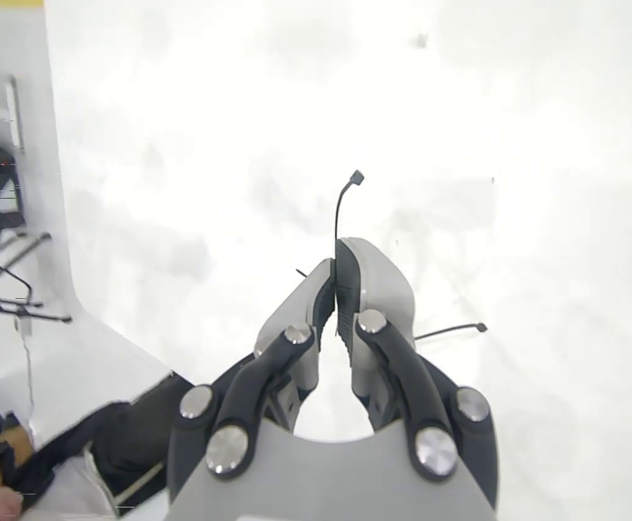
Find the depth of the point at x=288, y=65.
It's about 0.234 m away.
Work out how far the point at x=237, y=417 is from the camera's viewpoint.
0.067 m or so.
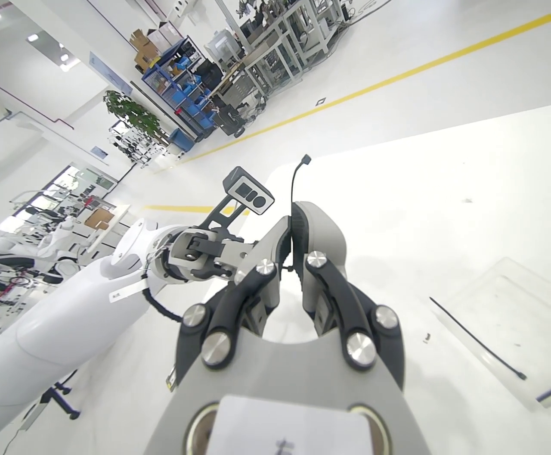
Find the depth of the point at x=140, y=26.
It's about 3.751 m away.
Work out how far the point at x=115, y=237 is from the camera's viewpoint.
2.471 m or so.
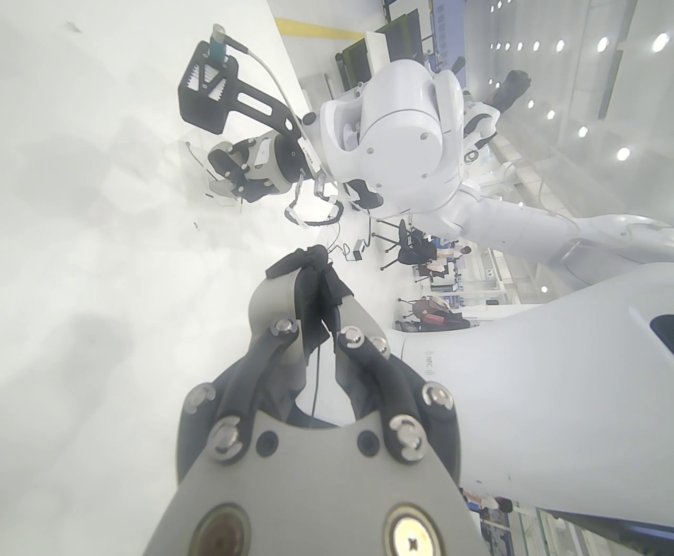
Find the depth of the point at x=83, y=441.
It's about 0.206 m away.
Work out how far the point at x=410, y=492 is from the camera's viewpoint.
0.051 m or so.
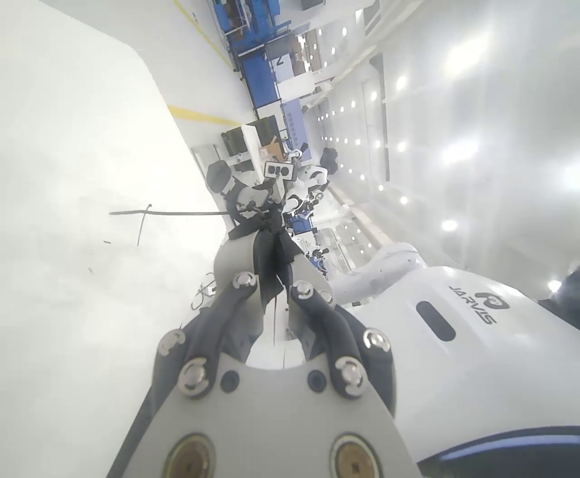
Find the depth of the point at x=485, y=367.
It's about 0.239 m away.
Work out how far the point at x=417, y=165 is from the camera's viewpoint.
4.531 m or so.
